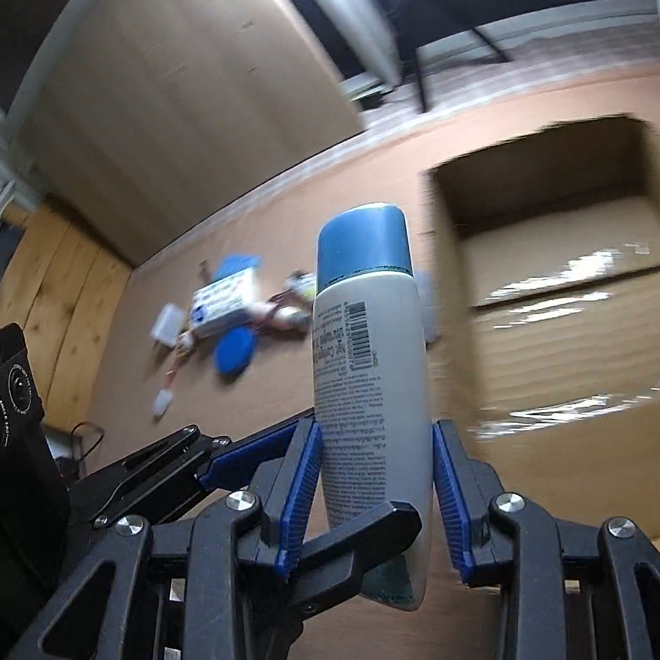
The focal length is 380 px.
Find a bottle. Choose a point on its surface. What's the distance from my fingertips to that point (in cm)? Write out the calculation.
Where the fingertips would meet: at (377, 436), depth ≈ 12.9 cm
Bottle: at (372, 349), depth ≈ 11.5 cm
Ahead = object depth − fingertip depth = 11.5 − 12.9 = -1.4 cm
Right of the fingertips ≈ -0.2 cm
Down from the fingertips ≈ -3.1 cm
Distance = √(ahead² + right² + down²) = √((-1.4)² + (-0.2)² + (-3.1)²) = 3.4 cm
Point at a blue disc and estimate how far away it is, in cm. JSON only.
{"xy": [234, 351], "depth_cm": 35.7}
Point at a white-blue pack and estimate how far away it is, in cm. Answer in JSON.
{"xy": [226, 300], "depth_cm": 37.0}
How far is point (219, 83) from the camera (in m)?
0.388
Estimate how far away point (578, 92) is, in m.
0.296
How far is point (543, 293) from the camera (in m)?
0.233
